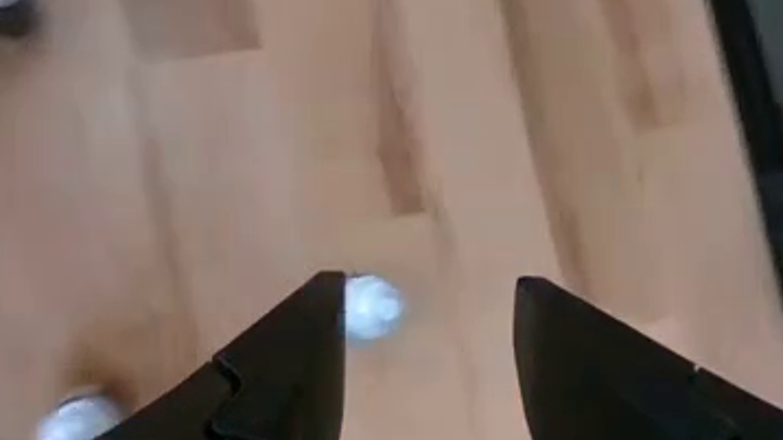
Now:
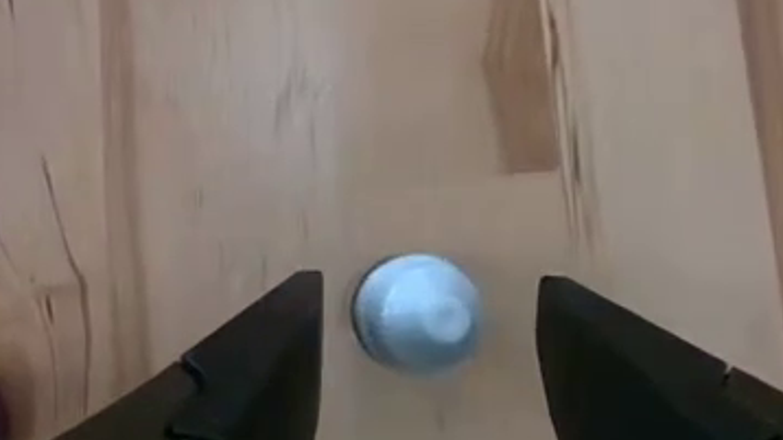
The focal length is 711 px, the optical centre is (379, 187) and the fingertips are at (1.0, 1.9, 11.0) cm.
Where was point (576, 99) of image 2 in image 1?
[431, 166]
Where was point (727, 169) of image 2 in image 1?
[522, 198]
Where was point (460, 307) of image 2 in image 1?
[388, 305]
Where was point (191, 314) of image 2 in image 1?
[224, 330]
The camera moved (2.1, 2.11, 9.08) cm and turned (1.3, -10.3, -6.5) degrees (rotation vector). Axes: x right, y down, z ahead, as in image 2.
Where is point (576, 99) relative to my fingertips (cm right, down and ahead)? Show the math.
Match in image 1: (431, 166)
Lens distortion: small
Corrected for the turn = (431, 166) rotated by (-1.3, 10.3, 6.5) degrees = (564, 195)
Disparity in y = 195 - 99 = 96 px
Pixels from centre = 195 - 187 = 8 px
Depth = (focal length * move down - pixels from centre * move ahead) / disparity = (711 * 2.11 - 8 * 9.08) / 96 = (1500.21 - 72.64) / 96 = 1427.57 / 96 = 14.9 cm
Right of the camera = (x - centre x) * depth / focal length = (576 - 379) * 14.9 / 711 = 4.1 cm
Down from the camera = (y - centre y) * depth / focal length = (99 - 187) * 14.9 / 711 = -1.8 cm
From the fingertips = (right, down, depth) - fingertips = (4.1, -1.8, 14.9) - (1.0, 1.9, 11.0) = (3.1, -3.7, 3.9) cm
Is that point where the fingertips would close? no
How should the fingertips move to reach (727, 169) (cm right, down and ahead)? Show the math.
Match in image 1: (522, 198)
Lens distortion: small
Corrected for the turn = (522, 198) rotated by (-1.3, 10.3, 6.5) degrees = (658, 240)
Disparity in y = 240 - 169 = 71 px
Pixels from centre = 240 - 187 = 53 px
Depth = (focal length * move down - pixels from centre * move ahead) / disparity = (711 * 2.11 - 53 * 9.08) / 71 = (1500.21 - 481.24) / 71 = 1018.97 / 71 = 14.4 cm
Right of the camera = (x - centre x) * depth / focal length = (727 - 379) * 14.4 / 711 = 7.0 cm
Down from the camera = (y - centre y) * depth / focal length = (169 - 187) * 14.4 / 711 = -0.4 cm
From the fingertips = (right, down, depth) - fingertips = (7.0, -0.4, 14.4) - (1.0, 1.9, 11.0) = (6.0, -2.3, 3.4) cm
Is that point where the fingertips would close? no
